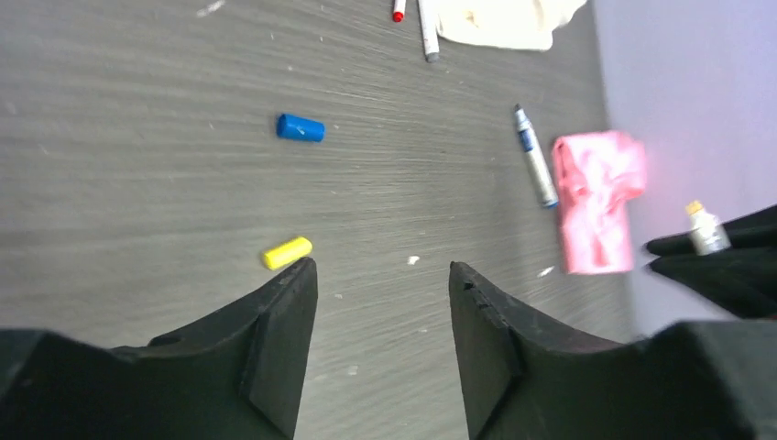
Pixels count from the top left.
### The gripper needs to line up with the yellow cap at (x=694, y=206); what side-to-side move does that take?
A: 0.199 m left
B: 0.199 m right
B: 0.199 m right

### Teleop check — nudging the hand 0.047 m forward, would it still be short of the yellow cap at (x=694, y=206)?
A: Yes
B: No
A: Yes

### distance left right from fingers to the blue cap at (x=298, y=128)?
A: 0.060 m right
B: 0.060 m left
B: 0.060 m left

### Report the distance the blue cap at (x=298, y=128) lies ahead of the fingertips along the gripper's heading.
A: 0.302 m
B: 0.208 m
C: 0.143 m
C: 0.143 m

